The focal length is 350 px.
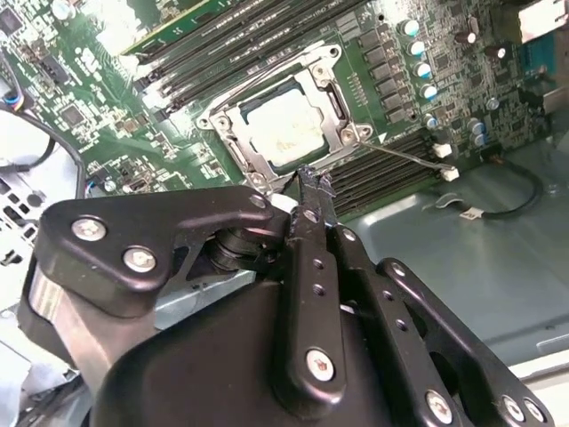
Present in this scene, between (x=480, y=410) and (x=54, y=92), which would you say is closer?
(x=480, y=410)

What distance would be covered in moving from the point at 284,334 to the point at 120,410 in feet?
0.099

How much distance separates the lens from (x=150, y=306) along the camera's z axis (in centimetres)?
7.0

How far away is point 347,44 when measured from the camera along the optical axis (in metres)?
0.211

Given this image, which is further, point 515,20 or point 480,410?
point 515,20

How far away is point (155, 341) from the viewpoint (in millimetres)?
61

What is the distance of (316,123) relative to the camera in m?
0.230

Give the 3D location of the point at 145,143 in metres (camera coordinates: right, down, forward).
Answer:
(-0.094, -0.047, 0.242)

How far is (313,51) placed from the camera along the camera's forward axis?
212 mm

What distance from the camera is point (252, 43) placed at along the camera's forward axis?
20.8cm

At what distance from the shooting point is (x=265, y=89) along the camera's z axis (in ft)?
0.722

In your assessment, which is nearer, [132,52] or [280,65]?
[132,52]

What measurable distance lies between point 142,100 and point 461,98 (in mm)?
208

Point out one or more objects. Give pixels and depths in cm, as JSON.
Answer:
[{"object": "thin metal rod", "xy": [409, 157], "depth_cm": 24.7}]

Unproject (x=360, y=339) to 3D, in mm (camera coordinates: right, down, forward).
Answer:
(18, 30, 83)

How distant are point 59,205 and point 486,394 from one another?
0.102m

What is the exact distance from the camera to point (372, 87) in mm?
225
